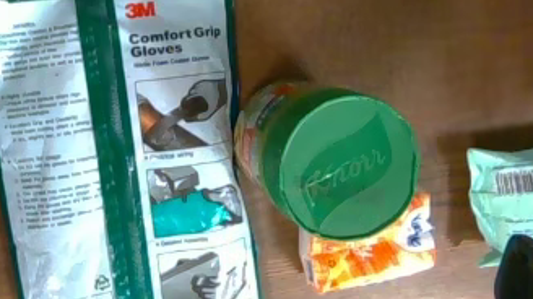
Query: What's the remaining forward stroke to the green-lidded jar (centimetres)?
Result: I'd say 12.1 centimeters.
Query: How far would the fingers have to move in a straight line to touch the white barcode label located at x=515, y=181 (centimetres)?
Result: My estimate: 27.8 centimeters.
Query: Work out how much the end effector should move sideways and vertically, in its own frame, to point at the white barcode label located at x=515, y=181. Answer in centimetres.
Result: Move 18.2 centimeters to the right and 10.9 centimeters down.
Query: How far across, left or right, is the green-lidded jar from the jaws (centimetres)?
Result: My estimate is 5.3 centimeters to the right.
